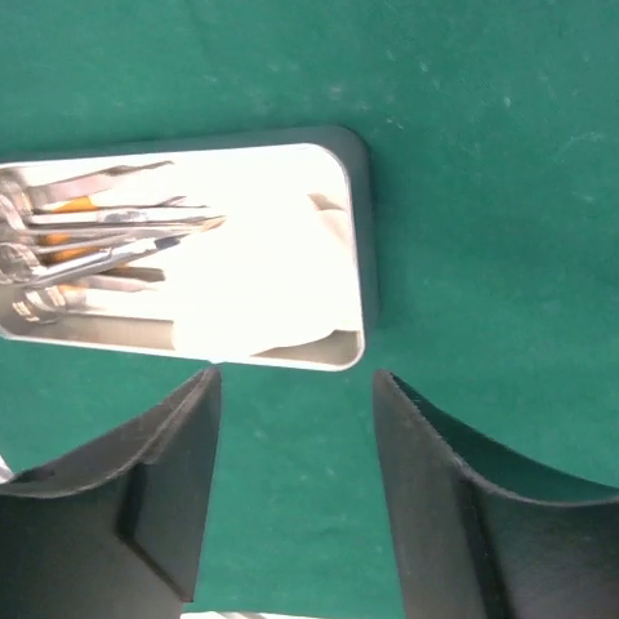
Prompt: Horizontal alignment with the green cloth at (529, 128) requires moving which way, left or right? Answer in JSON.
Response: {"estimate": "right"}

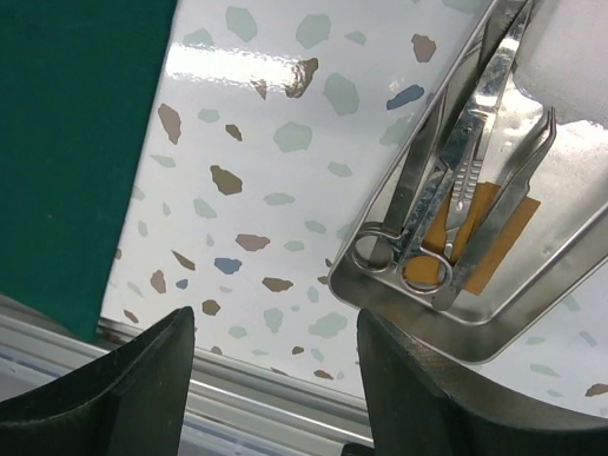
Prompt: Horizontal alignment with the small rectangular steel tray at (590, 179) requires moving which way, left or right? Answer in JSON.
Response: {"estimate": "right"}

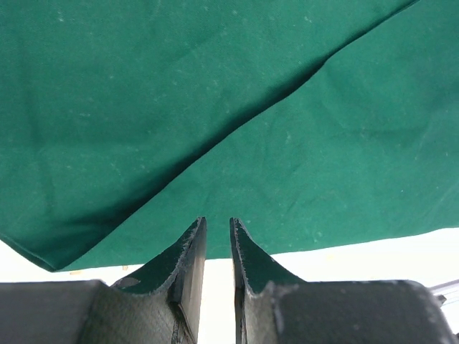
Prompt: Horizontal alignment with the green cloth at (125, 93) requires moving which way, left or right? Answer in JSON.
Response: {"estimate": "left"}

